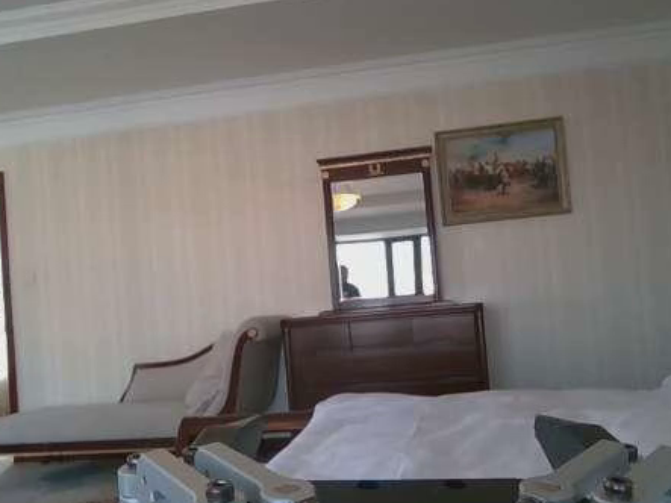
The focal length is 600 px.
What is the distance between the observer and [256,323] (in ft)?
10.648

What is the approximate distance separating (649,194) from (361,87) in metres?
1.918

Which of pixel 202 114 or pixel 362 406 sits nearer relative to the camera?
pixel 362 406

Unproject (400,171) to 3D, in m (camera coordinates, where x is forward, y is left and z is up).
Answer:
(3.815, -0.416, 0.499)

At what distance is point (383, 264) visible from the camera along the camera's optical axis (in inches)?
149.88

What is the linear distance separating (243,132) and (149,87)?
678 millimetres

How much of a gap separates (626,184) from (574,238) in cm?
45.0

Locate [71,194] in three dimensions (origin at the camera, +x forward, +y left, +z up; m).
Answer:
(4.279, 1.827, 0.388)

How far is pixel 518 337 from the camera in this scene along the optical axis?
142.96 inches

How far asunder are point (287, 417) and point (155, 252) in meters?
2.555

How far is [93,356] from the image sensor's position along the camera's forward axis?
4154 mm

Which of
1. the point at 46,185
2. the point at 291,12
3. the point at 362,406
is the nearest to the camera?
the point at 362,406

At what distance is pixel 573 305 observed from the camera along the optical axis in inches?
141.05

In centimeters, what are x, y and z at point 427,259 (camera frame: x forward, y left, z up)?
(375.0, -58.4, -5.6)

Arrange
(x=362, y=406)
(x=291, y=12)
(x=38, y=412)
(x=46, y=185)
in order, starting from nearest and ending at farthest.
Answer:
(x=362, y=406) < (x=291, y=12) < (x=38, y=412) < (x=46, y=185)

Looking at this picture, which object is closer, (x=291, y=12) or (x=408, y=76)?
(x=291, y=12)

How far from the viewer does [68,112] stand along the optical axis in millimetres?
4323

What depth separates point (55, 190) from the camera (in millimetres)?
4304

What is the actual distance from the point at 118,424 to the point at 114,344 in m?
0.896

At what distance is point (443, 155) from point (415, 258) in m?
0.676

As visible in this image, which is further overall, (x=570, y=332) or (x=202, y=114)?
(x=202, y=114)

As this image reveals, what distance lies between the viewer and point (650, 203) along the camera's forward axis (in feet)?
11.625

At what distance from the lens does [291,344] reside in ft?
11.278
